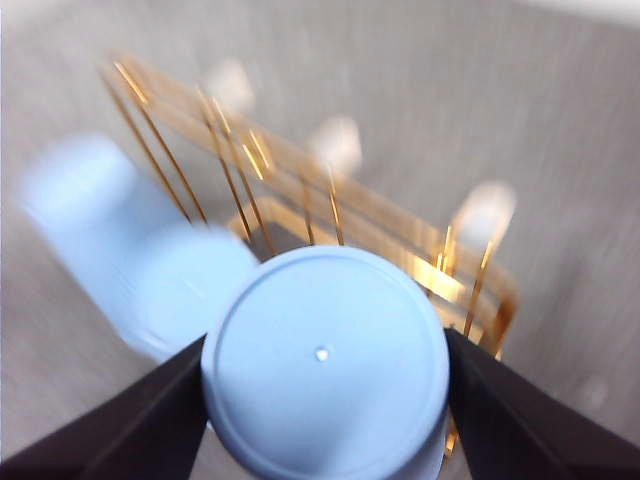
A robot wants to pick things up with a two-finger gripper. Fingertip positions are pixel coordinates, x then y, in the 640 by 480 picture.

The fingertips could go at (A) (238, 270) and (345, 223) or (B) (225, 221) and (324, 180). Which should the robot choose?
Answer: B

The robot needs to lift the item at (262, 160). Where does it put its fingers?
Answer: [[244, 207], [303, 185]]

